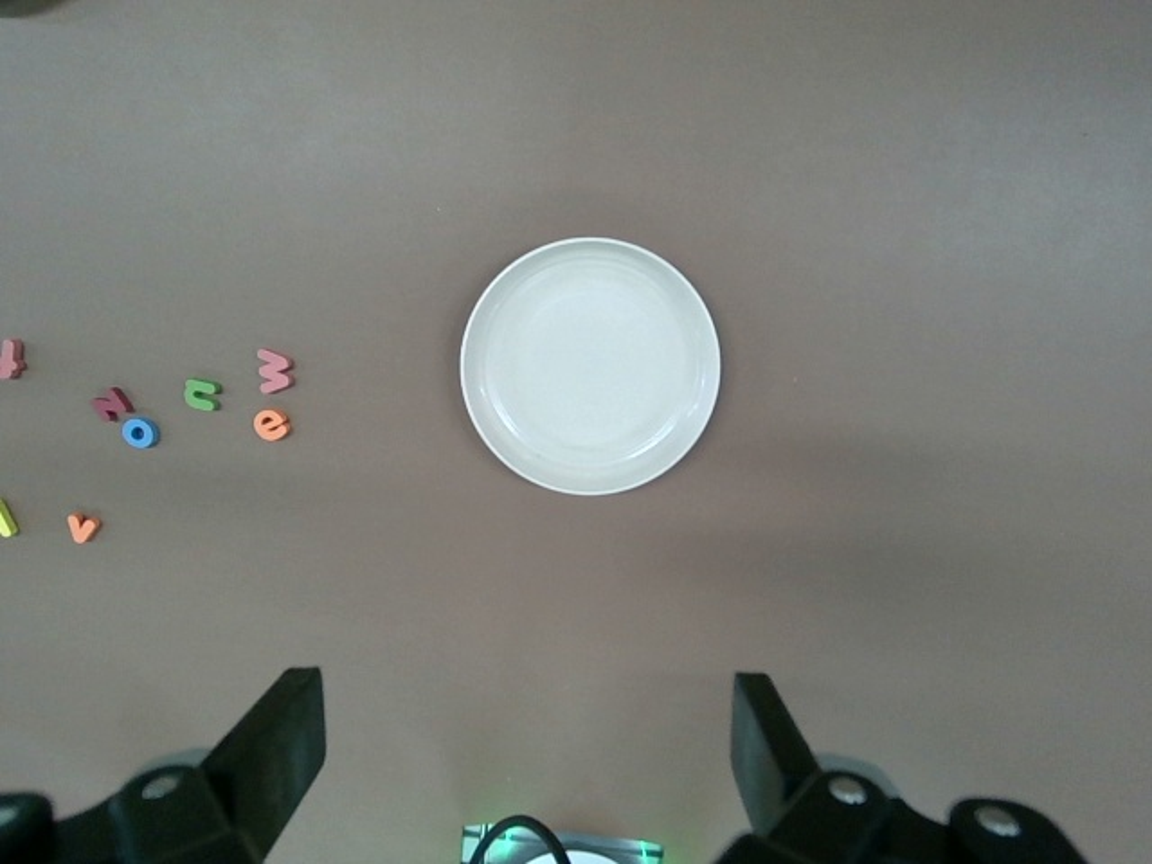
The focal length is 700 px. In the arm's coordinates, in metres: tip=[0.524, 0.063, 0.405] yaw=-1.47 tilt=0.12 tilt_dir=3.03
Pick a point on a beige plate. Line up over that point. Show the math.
Beige plate: pixel (591, 368)
Where the gripper would land: (574, 393)
Gap right in the image ≈ 0.013 m
Gap up in the image ≈ 0.021 m
Image right, in the arm's axes = (cos(yaw), sin(yaw)) = (cos(-1.47), sin(-1.47)) = (0.101, -0.995)
Image up, in the arm's axes = (-sin(yaw), cos(yaw)) = (0.995, 0.101)
Move = gap right × image right + gap up × image up = 0.013 × (0.101, -0.995) + 0.021 × (0.995, 0.101) = (0.022, -0.011) m
New position = tip + move = (0.524, 0.063) + (0.022, -0.011) = (0.546, 0.052) m
Distance to move = √(0.022² + (-0.011)²) = 0.025 m
Already lined up (within 0.02 m)? 0.025 ≥ 0.02, so no
